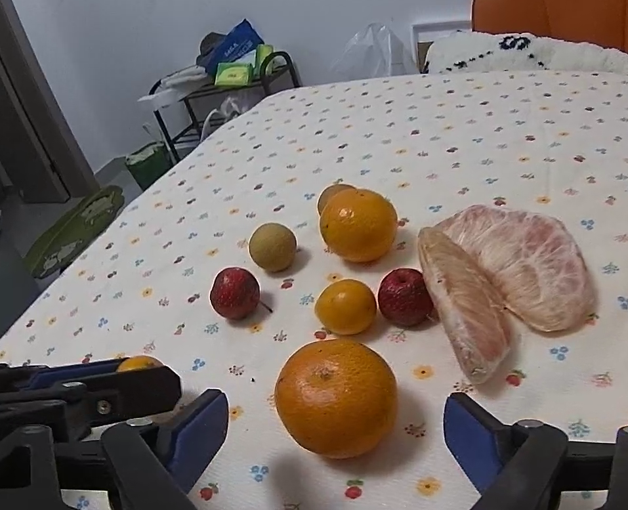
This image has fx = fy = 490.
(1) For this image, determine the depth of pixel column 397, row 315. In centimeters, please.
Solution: 20.5 cm, roughly.
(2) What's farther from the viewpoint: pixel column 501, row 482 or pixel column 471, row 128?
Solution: Pixel column 471, row 128 is deeper.
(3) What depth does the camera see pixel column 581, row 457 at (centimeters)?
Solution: Its depth is about 7.8 cm.
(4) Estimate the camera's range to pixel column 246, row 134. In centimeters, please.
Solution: The depth is 46.0 cm.
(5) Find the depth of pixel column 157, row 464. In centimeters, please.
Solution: I'd say 7.6 cm.
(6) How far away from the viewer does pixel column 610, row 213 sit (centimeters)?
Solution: Estimated at 22.6 cm.
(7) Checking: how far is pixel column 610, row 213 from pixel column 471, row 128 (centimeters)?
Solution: 14.6 cm or so.
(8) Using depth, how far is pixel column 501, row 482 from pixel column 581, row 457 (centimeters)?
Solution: About 2.3 cm, straight-line.
